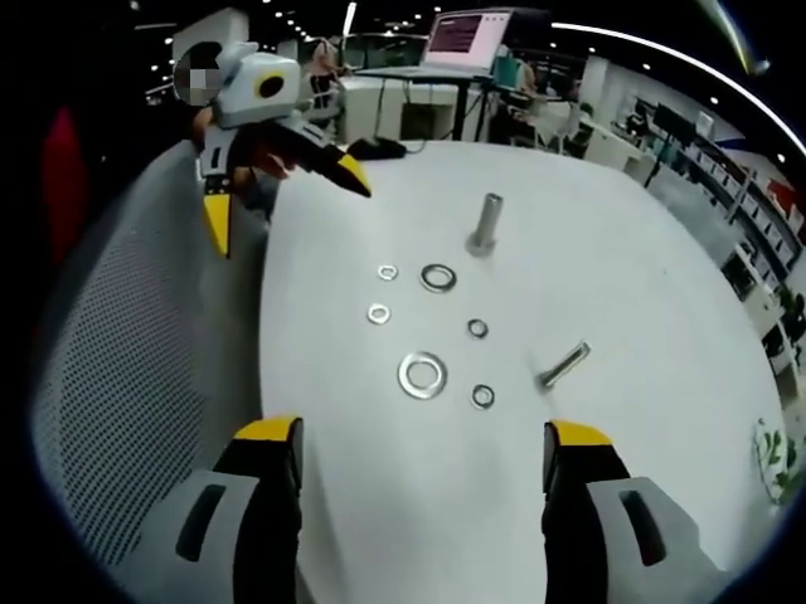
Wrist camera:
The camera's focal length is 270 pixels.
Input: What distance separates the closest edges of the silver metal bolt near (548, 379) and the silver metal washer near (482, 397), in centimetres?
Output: 4.2 cm
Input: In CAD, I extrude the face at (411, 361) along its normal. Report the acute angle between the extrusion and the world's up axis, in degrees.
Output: 0°
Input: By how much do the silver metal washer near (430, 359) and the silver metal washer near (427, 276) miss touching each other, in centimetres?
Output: 6.4 cm
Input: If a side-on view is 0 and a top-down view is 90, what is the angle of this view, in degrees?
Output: 51°
